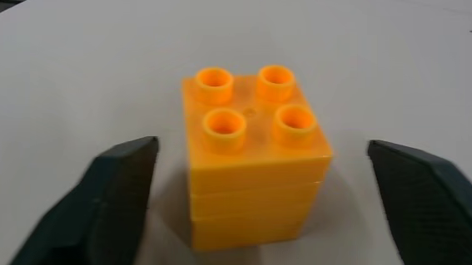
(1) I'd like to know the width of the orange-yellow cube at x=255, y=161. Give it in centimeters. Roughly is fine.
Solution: 3 cm
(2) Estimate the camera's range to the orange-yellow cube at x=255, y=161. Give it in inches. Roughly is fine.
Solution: 3 in
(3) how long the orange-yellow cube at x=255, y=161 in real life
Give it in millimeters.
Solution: 50 mm
